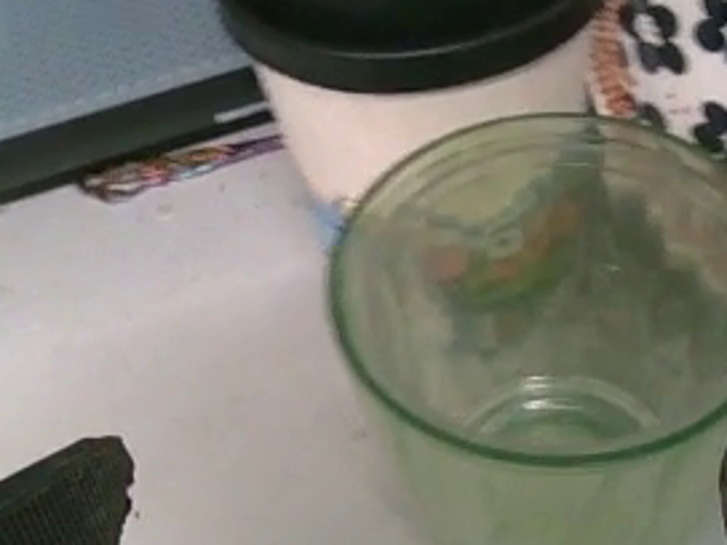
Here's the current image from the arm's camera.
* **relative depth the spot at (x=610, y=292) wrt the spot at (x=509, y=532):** 3.5 centimeters
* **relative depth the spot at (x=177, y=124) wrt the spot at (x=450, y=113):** 8.6 centimeters
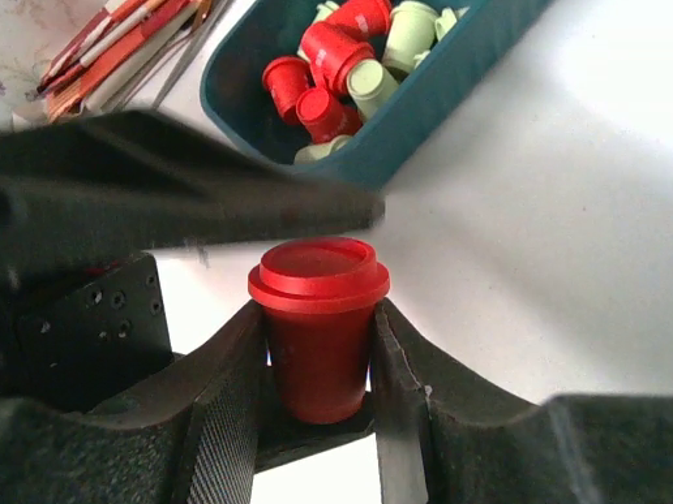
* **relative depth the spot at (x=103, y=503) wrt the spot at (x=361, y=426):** -9.1 centimeters
